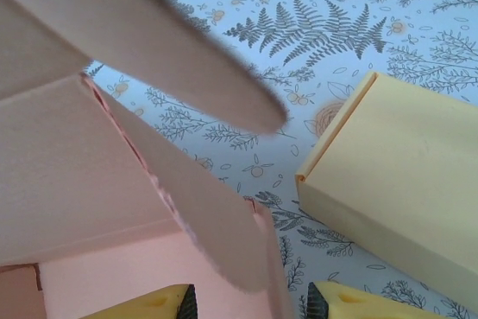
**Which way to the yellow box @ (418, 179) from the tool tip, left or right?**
right

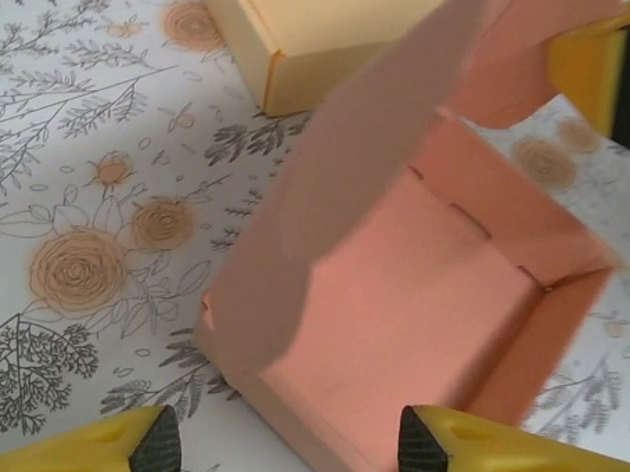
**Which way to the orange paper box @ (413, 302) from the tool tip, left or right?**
right

